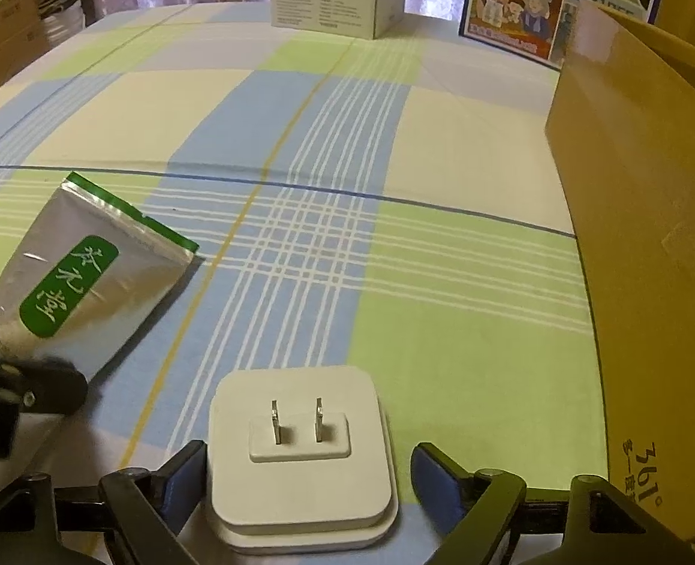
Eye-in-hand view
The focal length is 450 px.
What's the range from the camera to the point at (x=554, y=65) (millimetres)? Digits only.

462

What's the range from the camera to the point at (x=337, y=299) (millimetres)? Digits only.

211

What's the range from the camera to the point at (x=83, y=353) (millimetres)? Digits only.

159

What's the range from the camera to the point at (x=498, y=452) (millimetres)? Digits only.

164

